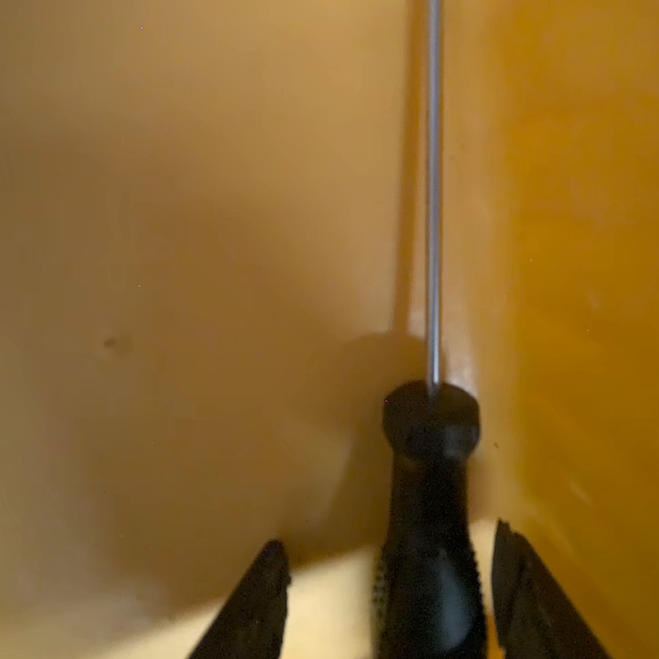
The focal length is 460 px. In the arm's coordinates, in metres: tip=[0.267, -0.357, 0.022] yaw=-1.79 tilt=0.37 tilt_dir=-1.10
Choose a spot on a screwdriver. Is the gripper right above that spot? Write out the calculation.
Screwdriver: at (428, 609)
Spot straight below the gripper: (391, 555)
Offset right in the picture ≈ 0.003 m
Offset up in the picture ≈ 0.000 m
Picture right, in the arm's axes = (cos(yaw), sin(yaw)) = (cos(-1.79), sin(-1.79)) = (-0.217, -0.976)
Picture up, in the arm's axes = (-sin(yaw), cos(yaw)) = (0.976, -0.217)
Move = offset right * picture right + offset up * picture up = 0.003 * (-0.217, -0.976) + 0.000 * (0.976, -0.217) = (-0.001, -0.003) m
Target = tip + move = (0.267, -0.357) + (-0.001, -0.003) = (0.266, -0.360) m
Length of the move = sqrt((-0.001)^2 + (-0.003)^2) = 0.003 m
Lined up (within 0.02 m)? 0.003 < 0.02, so yes
